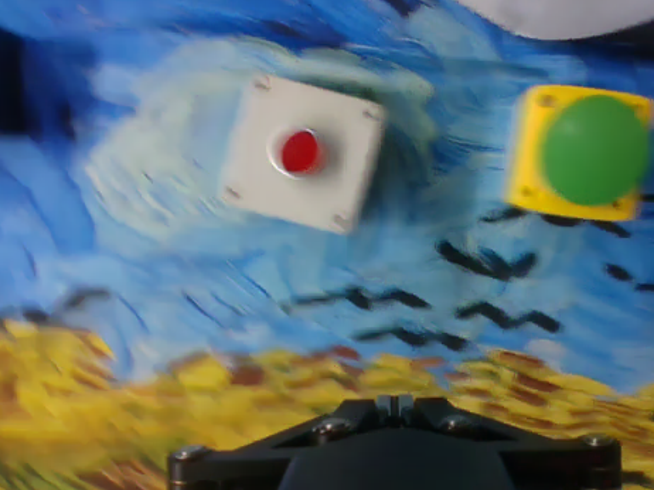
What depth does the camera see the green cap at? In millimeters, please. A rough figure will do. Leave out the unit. 347
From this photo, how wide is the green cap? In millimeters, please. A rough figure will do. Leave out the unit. 60
